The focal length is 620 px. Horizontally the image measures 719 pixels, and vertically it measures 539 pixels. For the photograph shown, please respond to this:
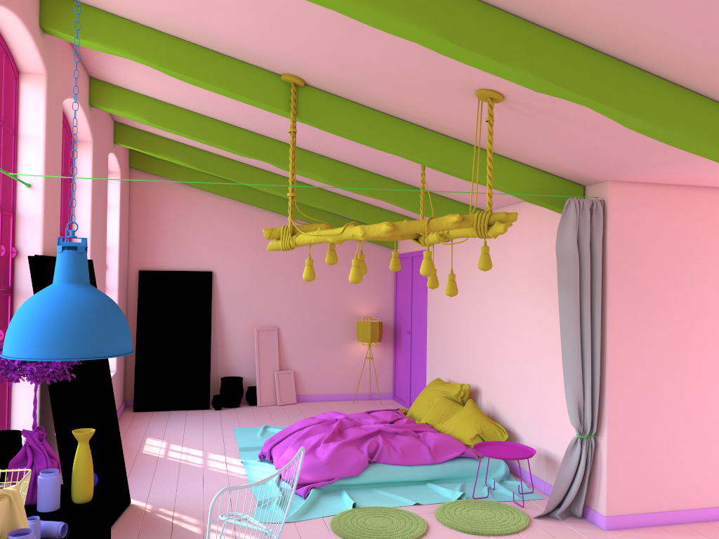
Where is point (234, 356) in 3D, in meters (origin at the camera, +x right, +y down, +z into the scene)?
(-2.08, 1.33, 10.39)

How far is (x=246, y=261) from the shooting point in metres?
10.5

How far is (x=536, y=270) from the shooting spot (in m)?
6.38

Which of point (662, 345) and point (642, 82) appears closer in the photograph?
point (642, 82)

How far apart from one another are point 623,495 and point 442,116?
3.49 m

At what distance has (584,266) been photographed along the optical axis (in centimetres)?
526

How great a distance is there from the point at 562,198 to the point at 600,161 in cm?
69

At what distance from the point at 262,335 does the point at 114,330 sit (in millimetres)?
7801

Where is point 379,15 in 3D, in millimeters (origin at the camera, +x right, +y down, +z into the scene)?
(97, -1272, 3027)

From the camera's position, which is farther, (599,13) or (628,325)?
(628,325)

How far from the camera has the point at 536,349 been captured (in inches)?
249

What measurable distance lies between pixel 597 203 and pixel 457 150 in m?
1.27

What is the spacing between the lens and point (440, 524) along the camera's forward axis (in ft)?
17.3

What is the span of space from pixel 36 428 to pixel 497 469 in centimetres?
462

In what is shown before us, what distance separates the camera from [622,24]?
9.86 ft

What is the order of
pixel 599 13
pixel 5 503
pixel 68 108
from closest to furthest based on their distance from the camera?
pixel 5 503 < pixel 599 13 < pixel 68 108

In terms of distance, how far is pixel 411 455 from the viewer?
21.0ft

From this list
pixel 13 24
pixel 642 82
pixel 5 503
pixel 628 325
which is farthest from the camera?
pixel 628 325

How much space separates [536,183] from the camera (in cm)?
545

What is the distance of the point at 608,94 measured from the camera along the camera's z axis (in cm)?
330

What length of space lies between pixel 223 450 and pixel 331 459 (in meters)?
1.95

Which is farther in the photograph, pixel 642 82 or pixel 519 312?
pixel 519 312

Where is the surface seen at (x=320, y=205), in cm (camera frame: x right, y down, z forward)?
(-56, -102, 887)
